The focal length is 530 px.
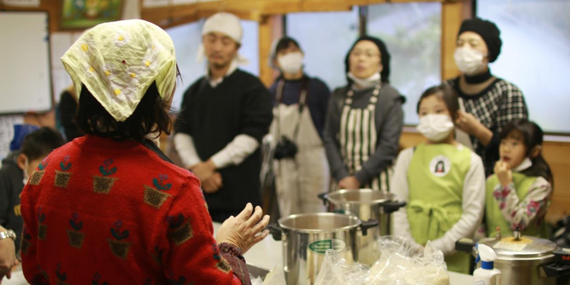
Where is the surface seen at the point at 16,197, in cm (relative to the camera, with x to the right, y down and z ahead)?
(-112, 23, 221)

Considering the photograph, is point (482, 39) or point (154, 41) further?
point (482, 39)

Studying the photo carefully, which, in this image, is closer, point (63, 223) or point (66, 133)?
point (63, 223)

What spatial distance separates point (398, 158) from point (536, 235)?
69 cm

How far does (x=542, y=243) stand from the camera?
1.61m

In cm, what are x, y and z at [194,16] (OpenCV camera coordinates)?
(-89, -123, 519)

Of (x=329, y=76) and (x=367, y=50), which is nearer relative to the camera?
(x=367, y=50)

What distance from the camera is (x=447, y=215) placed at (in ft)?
7.48

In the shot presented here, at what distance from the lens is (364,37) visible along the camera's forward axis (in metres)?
3.08

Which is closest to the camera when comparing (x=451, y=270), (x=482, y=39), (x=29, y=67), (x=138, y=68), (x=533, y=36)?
(x=138, y=68)

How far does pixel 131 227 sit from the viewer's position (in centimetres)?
98

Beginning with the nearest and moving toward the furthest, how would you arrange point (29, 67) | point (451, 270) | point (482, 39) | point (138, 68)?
1. point (138, 68)
2. point (451, 270)
3. point (482, 39)
4. point (29, 67)

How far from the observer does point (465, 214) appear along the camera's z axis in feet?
7.47

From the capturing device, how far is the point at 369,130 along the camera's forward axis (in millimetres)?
2996

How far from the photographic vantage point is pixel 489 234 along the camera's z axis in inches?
93.4

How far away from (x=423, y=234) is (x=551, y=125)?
5.67 feet

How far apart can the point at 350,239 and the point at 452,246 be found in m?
0.84

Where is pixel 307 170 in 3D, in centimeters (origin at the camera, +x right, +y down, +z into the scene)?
(18, 22, 421)

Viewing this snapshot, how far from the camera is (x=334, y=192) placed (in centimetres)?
212

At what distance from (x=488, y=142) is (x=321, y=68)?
8.14 ft

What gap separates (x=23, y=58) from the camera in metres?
4.32

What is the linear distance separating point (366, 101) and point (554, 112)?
1.36 metres

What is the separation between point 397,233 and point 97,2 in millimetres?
3662
